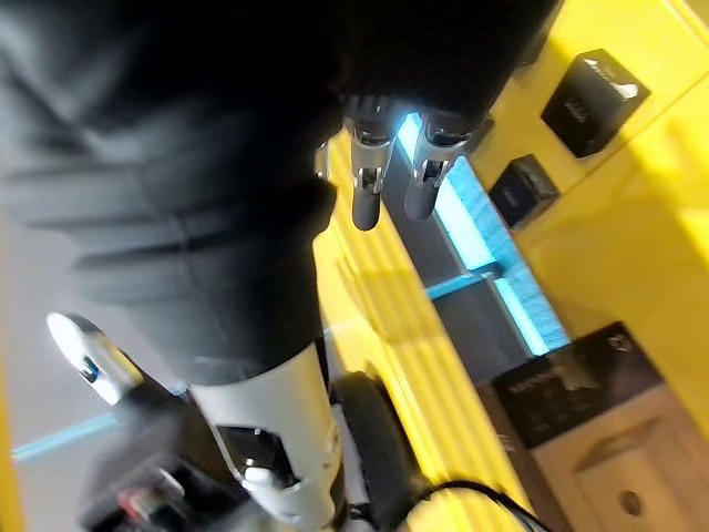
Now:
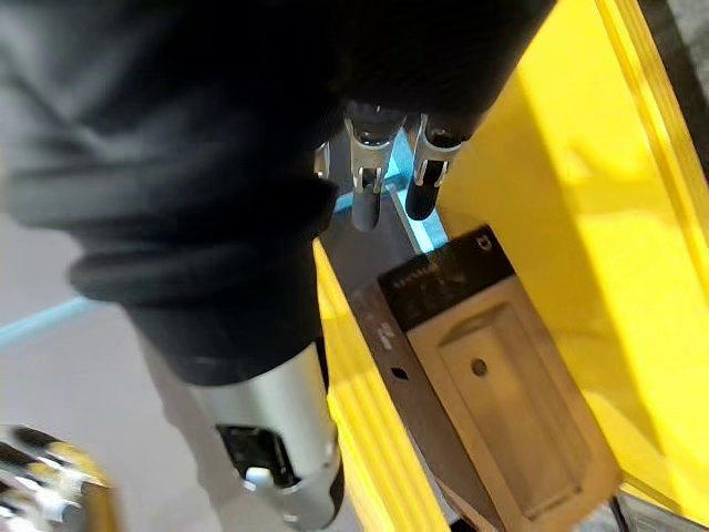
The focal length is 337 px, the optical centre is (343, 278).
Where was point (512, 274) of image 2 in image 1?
[661, 381]
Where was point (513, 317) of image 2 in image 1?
[671, 437]
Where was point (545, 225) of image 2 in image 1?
[704, 326]
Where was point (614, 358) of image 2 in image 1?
out of view
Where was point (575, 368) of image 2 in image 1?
out of view
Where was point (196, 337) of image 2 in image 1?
on the gripper
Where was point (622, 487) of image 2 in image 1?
out of view
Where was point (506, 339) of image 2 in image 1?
[665, 466]
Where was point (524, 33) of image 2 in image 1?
on the gripper
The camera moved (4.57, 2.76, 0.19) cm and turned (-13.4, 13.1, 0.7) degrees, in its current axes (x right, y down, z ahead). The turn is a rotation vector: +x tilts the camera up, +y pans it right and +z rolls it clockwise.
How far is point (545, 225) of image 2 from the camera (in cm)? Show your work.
In image 1: (704, 326)
Lens distortion: too large to triangulate
Depth by eye ≈ 51.5 cm
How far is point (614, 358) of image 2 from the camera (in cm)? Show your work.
In image 1: out of view, so can't triangulate
Depth by eye ≈ 51.3 cm
